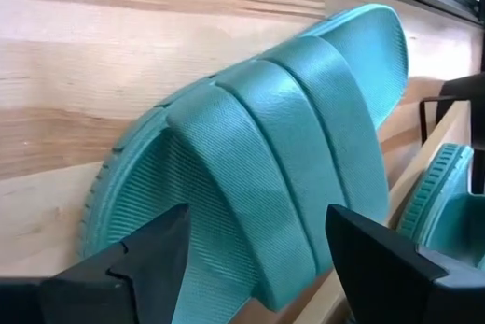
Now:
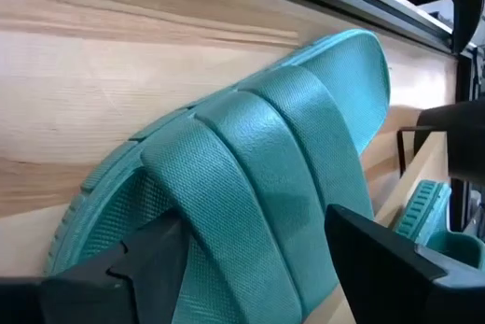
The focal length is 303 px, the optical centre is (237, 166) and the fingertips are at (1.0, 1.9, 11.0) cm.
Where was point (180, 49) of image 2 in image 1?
[219, 19]
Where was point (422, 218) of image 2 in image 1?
[445, 177]
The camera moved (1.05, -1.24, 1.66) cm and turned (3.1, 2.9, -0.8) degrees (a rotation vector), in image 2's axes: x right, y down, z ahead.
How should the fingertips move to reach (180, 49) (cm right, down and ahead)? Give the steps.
In image 1: (219, 19)
Lens distortion: small
Corrected for the turn = (219, 19) rotated by (-3.1, -2.9, 0.8) degrees = (206, 38)
Disparity in x = 206 − 180 = 26 px
Pixels from centre = 206 − 237 = -31 px
Depth = (focal length × move right − pixels from centre × move ahead) ÷ disparity = (303 × 1.05 − (-31) × 1.66) ÷ 26 = (318.15 − (-51.46)) ÷ 26 = 369.61 ÷ 26 = 14.2 cm
Right of the camera = (x − centre x) × depth ÷ focal length = (180 − 237) × 14.2 ÷ 303 = -2.7 cm
Down from the camera = (y − centre y) × depth ÷ focal length = (49 − 166) × 14.2 ÷ 303 = -5.5 cm
Offset = (right, down, depth) − fingertips = (-2.7, -5.5, 14.2) − (1.0, 1.9, 11.0) = (-3.7, -7.4, 3.2) cm
Between the fingers? no
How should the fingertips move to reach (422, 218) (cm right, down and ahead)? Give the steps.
In image 1: (445, 177)
Lens distortion: small, but there's too little parallax to triangulate reliably
Depth ≈ 17.8 cm
Right of the camera = (x − centre x) × depth ÷ focal length = (422 − 237) × 17.8 ÷ 303 = 10.9 cm
Down from the camera = (y − centre y) × depth ÷ focal length = (218 − 166) × 17.8 ÷ 303 = 3.1 cm
Offset = (right, down, depth) − fingertips = (10.9, 3.1, 17.8) − (1.0, 1.9, 11.0) = (9.9, 1.2, 6.8) cm
Between the fingers? no
